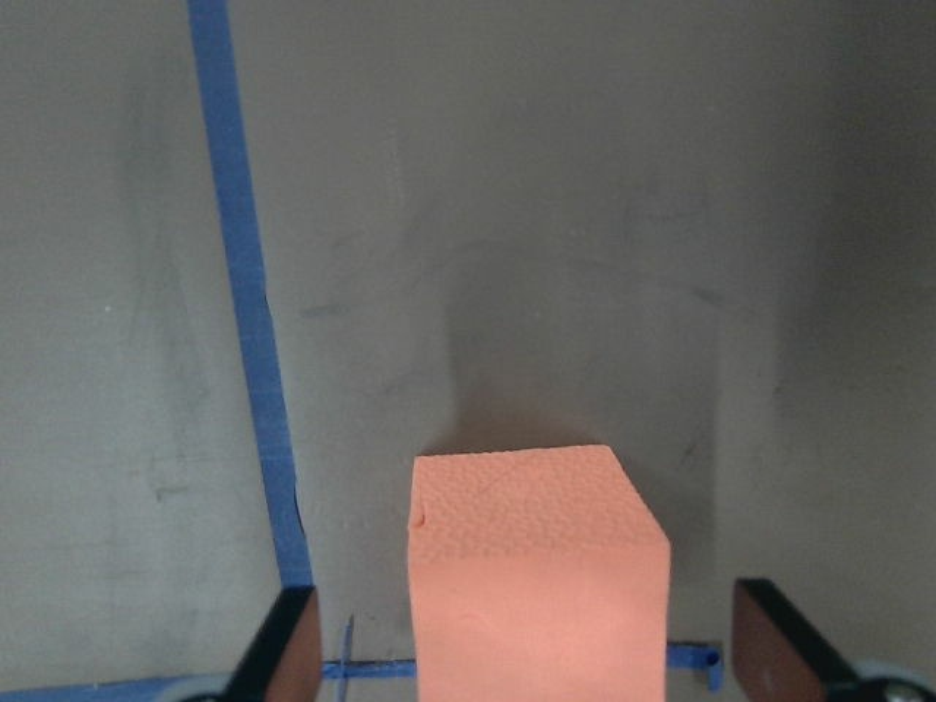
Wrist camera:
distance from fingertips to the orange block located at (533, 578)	13 millimeters
